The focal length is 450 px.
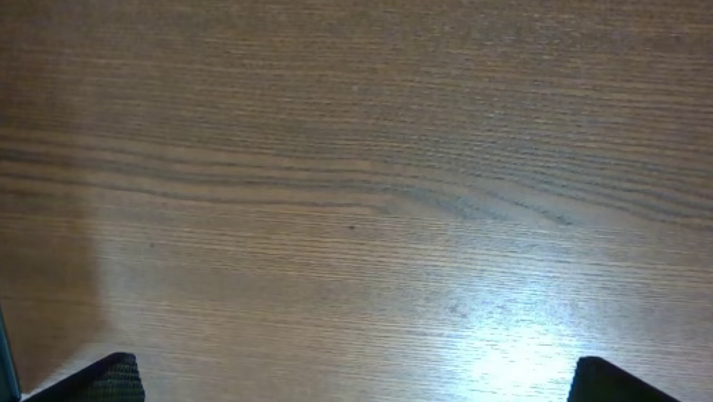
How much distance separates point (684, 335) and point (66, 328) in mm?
368

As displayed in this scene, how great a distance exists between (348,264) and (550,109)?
0.427 ft

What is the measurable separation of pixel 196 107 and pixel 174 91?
0.013 metres

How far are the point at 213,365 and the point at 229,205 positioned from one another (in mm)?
107

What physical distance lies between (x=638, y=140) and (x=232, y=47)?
0.204 meters

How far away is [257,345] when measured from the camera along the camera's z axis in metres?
0.266

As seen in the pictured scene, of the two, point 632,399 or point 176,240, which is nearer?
point 632,399

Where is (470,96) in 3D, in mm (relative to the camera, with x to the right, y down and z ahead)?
(56, -50, 218)

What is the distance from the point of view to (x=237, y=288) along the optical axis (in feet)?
0.838

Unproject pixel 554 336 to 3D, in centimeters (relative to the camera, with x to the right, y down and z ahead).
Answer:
(11.5, 7.9, 25.4)

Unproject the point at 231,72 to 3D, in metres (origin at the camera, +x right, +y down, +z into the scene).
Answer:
(-0.062, -0.063, 0.220)

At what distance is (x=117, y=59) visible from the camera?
0.221 metres

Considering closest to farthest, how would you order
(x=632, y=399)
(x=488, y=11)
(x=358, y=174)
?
(x=632, y=399) → (x=488, y=11) → (x=358, y=174)

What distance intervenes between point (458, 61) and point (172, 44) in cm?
13.9

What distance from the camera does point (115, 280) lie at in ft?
0.846

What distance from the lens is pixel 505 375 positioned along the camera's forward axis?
0.867 feet

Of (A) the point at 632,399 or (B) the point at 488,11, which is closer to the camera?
(A) the point at 632,399

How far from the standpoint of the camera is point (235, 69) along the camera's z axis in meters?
0.219

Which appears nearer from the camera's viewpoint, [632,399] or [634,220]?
[632,399]

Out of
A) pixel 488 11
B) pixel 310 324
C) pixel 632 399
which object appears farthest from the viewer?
pixel 310 324

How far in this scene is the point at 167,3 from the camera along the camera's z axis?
0.696 feet

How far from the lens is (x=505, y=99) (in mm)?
217

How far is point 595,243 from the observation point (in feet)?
0.776
